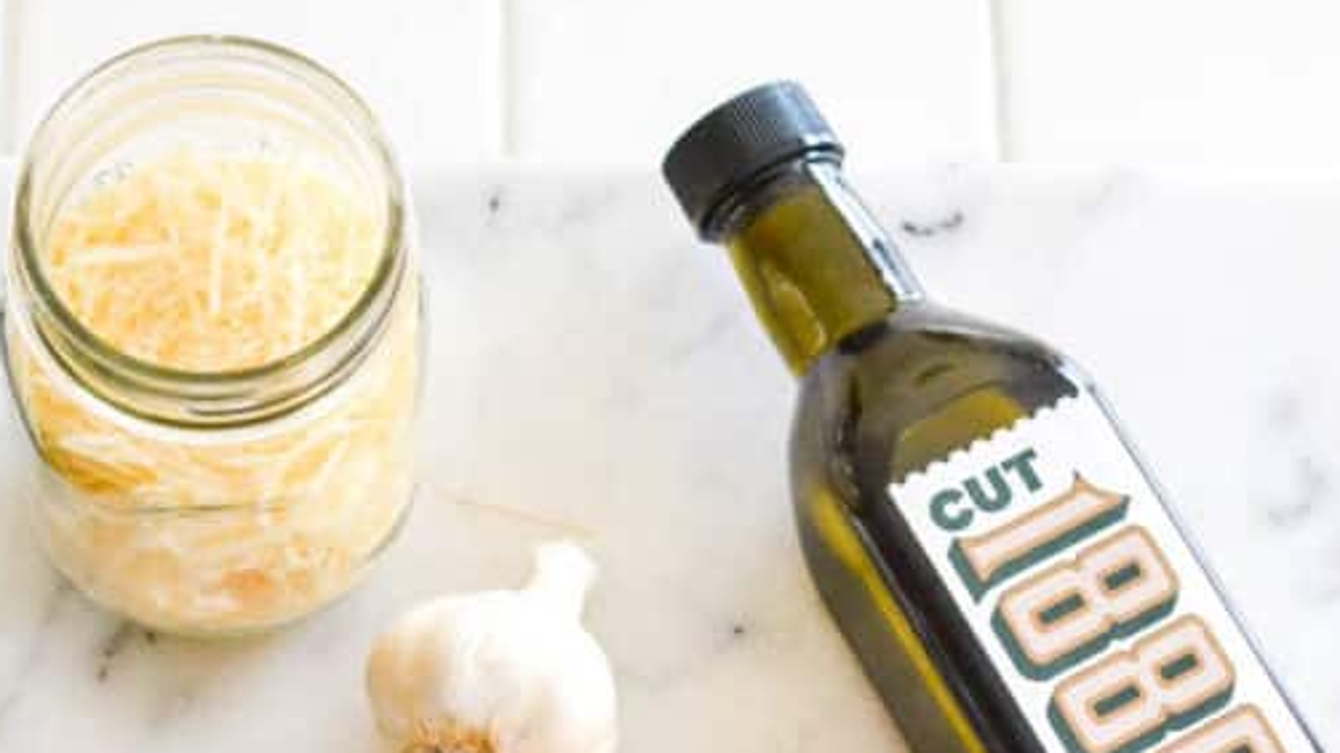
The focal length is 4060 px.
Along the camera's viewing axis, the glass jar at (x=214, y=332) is 76.2 centimetres out.
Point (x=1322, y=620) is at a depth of 83.5 centimetres.
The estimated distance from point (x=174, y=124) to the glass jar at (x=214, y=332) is 5.6 centimetres.
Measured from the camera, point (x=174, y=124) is 79.4 centimetres away.
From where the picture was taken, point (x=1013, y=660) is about 77.2 centimetres away.
